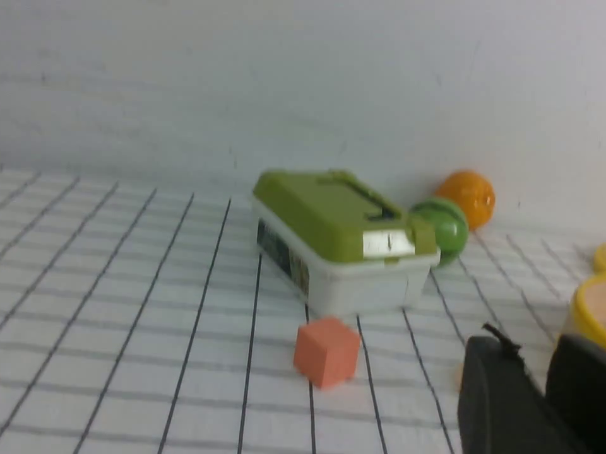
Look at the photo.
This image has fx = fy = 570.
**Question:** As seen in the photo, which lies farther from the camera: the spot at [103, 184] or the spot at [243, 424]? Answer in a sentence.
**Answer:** Between the spot at [243, 424] and the spot at [103, 184], the one that lies farther from the camera is the spot at [103, 184].

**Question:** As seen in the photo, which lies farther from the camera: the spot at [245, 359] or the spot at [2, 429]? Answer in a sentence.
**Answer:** Between the spot at [2, 429] and the spot at [245, 359], the one that lies farther from the camera is the spot at [245, 359].

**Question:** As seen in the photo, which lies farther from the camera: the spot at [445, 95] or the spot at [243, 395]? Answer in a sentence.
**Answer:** Between the spot at [243, 395] and the spot at [445, 95], the one that lies farther from the camera is the spot at [445, 95].

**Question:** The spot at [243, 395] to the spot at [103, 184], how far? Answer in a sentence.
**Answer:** The spot at [243, 395] and the spot at [103, 184] are 0.451 m apart.

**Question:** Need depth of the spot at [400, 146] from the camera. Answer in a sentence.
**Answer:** From the lens, the spot at [400, 146] is about 0.777 m away.

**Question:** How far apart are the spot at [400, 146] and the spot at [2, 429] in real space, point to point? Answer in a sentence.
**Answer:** The real-world distance between the spot at [400, 146] and the spot at [2, 429] is approximately 0.584 m.

